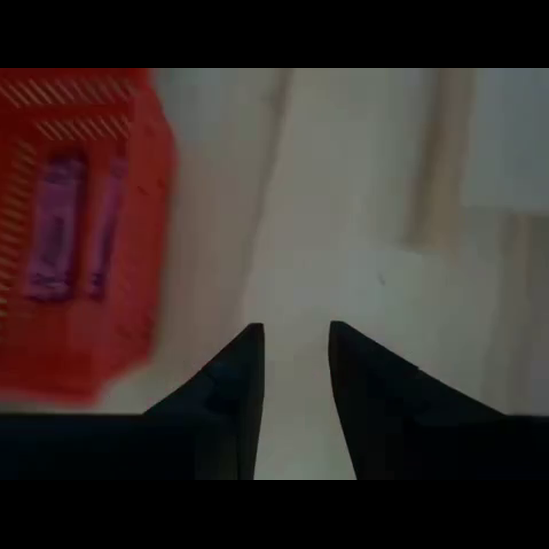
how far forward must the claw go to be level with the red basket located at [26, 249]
Around 10.5 centimetres forward.
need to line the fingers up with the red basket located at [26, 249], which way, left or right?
Looks like left.
